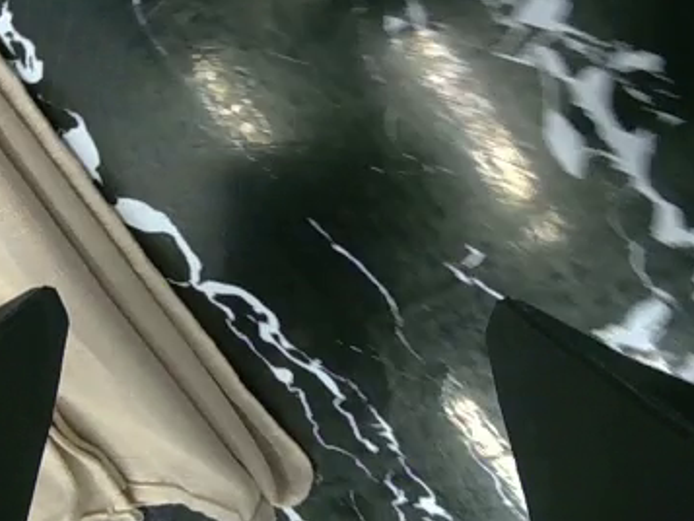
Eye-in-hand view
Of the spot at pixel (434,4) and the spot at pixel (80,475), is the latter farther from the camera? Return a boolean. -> true
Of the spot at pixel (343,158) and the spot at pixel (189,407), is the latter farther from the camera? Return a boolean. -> true
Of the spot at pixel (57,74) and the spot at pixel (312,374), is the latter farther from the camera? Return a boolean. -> true
